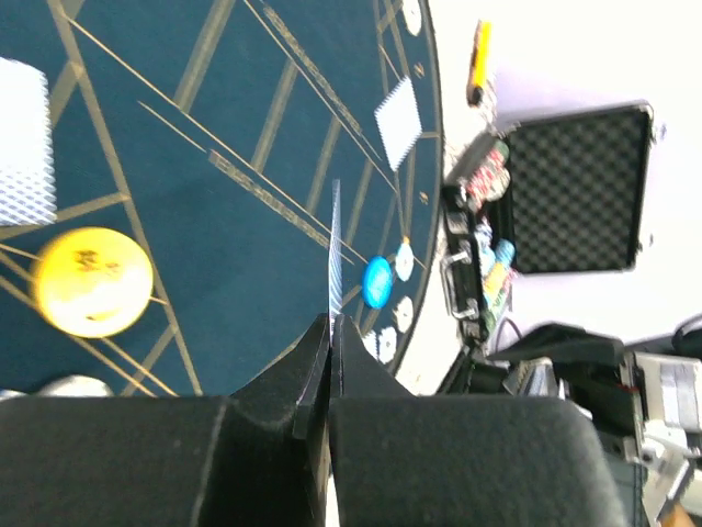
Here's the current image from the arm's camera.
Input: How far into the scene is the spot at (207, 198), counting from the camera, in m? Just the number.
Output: 0.252
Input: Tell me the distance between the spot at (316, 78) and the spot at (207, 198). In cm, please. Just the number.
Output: 14.0
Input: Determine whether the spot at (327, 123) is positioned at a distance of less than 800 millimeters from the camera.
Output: Yes.
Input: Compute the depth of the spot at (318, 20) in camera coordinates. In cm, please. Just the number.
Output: 32.2
